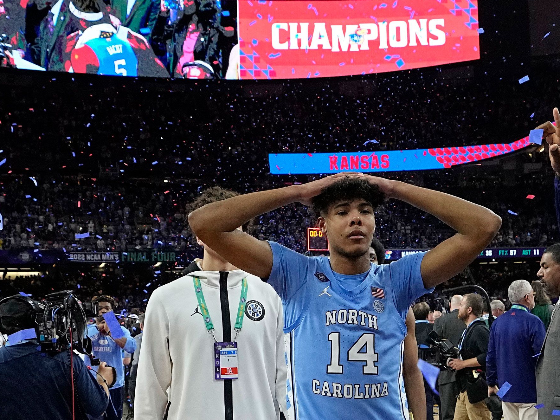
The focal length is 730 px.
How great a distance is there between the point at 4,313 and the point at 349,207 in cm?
201

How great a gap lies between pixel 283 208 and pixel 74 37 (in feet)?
36.2

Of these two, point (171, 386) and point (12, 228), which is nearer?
point (171, 386)

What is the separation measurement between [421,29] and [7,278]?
1973 centimetres

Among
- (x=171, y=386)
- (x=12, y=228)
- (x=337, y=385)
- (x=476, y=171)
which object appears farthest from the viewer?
(x=476, y=171)

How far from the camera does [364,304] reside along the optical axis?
2.56 meters

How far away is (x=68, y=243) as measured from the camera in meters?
27.2

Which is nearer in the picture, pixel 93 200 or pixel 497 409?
pixel 497 409

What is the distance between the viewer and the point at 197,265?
356 cm

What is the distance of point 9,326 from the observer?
12.1 feet

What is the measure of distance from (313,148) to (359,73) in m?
3.83

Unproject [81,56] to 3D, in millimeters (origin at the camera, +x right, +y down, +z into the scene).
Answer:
(-7946, -6153, 29326)

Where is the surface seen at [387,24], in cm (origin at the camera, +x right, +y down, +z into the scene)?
(463, -797, 3114)

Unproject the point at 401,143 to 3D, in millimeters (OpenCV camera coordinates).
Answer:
(5305, -2922, 31629)

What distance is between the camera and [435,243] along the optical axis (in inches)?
1138

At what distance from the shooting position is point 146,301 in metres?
26.6

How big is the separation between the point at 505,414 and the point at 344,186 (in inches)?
150

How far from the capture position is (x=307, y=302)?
2603mm

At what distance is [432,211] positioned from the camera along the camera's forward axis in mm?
2610

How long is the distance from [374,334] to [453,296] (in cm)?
675

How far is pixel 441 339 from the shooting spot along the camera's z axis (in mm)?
8406

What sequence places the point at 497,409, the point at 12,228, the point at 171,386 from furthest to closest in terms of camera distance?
the point at 12,228, the point at 497,409, the point at 171,386
